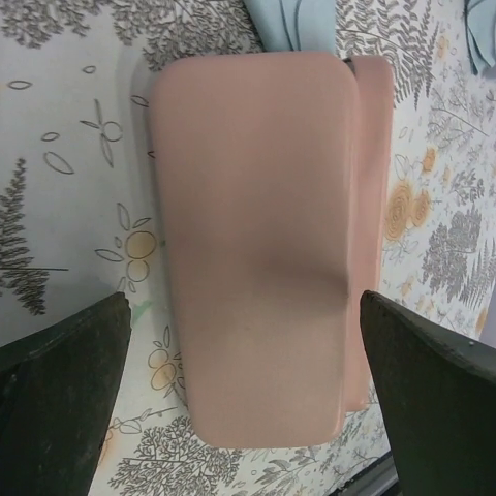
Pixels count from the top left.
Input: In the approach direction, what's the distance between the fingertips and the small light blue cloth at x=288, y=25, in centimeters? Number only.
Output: 9.7
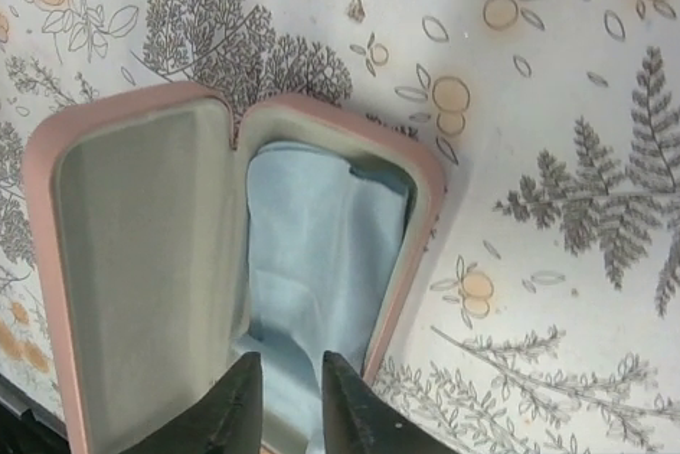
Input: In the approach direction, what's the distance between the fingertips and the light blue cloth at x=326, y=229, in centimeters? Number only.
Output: 6.1
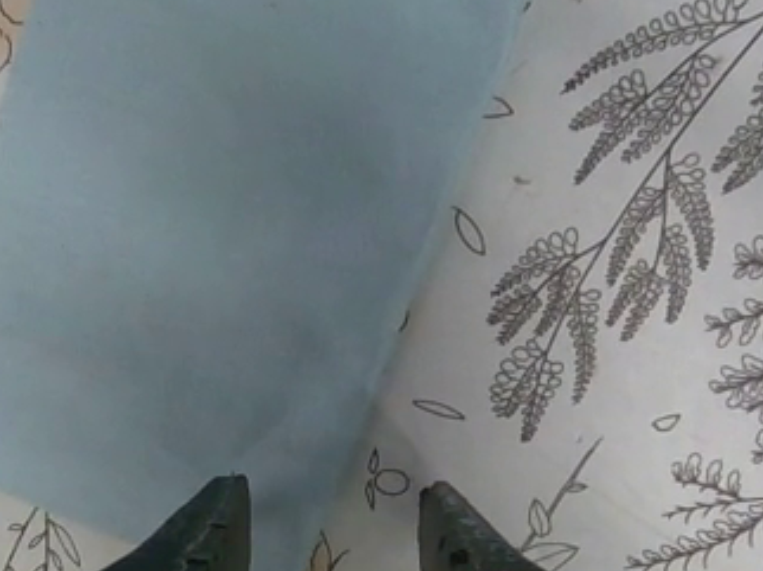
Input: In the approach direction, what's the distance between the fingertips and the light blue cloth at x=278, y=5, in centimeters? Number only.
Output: 5.4
